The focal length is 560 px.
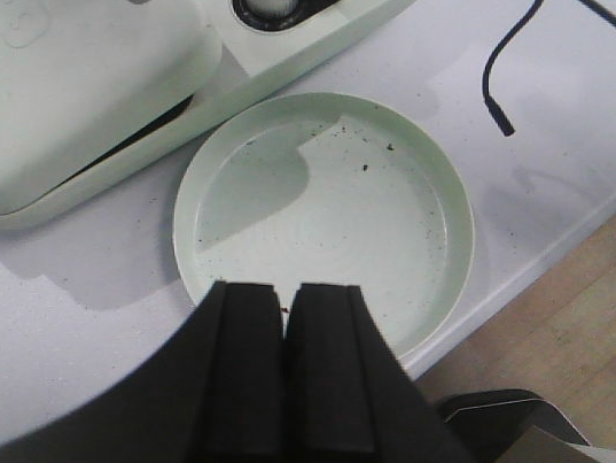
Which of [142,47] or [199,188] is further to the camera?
[199,188]

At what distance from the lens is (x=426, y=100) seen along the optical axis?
0.402m

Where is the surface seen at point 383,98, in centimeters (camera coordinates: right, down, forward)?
(5.4, -9.5, 40.1)

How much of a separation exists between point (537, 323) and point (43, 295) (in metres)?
0.995

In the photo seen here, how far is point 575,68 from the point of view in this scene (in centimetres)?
41.6

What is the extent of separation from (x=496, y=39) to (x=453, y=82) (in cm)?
5.2

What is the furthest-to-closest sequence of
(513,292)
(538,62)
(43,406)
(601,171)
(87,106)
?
(538,62) → (601,171) → (513,292) → (43,406) → (87,106)

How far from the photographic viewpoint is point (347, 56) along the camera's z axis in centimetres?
41.0

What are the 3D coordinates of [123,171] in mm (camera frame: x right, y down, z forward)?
(-110, -36, 331)

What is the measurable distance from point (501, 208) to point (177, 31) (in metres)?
0.234

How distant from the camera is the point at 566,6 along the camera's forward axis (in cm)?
43.4

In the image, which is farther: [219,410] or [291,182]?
[291,182]

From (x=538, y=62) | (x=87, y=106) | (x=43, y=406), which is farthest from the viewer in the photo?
(x=538, y=62)

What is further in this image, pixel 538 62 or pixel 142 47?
pixel 538 62

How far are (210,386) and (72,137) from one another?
0.234m

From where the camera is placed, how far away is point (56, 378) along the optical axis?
0.330 metres

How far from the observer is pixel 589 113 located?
1.326 ft

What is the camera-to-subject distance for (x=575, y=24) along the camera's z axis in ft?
1.407

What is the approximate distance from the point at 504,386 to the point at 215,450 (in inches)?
43.65

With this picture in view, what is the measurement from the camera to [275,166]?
373mm

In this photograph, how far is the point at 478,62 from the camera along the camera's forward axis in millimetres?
415

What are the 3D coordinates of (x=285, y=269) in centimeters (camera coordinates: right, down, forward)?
(-1.4, 2.3, 35.1)

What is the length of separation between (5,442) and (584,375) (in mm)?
1055
